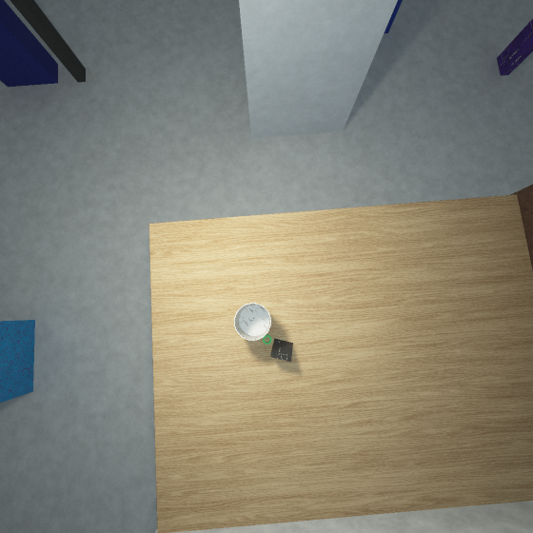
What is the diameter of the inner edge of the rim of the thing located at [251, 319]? 118mm.
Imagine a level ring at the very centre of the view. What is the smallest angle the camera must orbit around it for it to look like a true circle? 8°.
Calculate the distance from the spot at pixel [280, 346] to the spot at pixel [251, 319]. 146mm.
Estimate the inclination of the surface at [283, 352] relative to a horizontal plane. 55°.
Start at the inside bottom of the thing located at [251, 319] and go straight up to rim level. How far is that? 138mm.
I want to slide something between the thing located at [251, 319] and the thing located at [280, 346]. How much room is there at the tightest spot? 41mm.
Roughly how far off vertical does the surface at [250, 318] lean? 90°.
